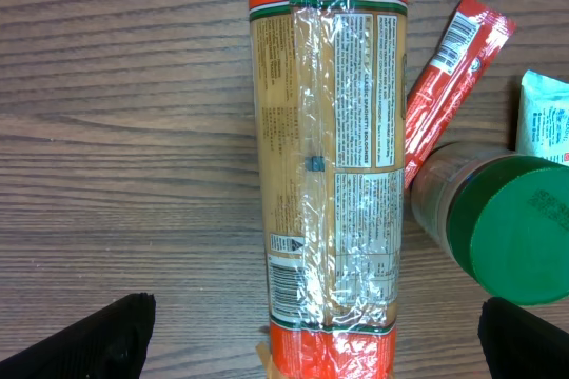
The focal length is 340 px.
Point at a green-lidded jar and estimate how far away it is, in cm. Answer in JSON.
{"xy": [512, 210], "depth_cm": 14.3}
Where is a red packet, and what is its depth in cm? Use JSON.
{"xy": [479, 32], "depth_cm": 19.4}
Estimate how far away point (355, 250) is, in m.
0.193
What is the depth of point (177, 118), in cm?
20.5
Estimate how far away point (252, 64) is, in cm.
20.0
